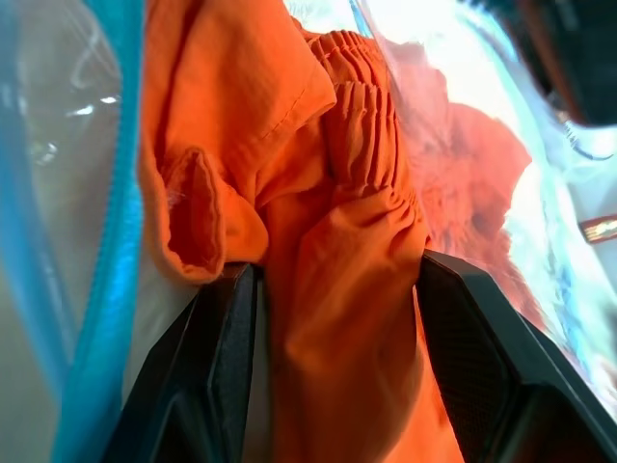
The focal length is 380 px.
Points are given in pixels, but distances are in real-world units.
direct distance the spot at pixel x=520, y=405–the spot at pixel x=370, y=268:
4.0 cm
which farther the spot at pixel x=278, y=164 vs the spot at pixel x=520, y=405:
The spot at pixel x=278, y=164
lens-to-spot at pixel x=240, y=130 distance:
8.5 cm
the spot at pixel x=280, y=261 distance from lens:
9.6 cm
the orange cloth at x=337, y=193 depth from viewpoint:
9.8 cm
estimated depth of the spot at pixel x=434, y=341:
9.0 cm
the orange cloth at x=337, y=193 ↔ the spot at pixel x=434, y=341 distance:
4.3 cm
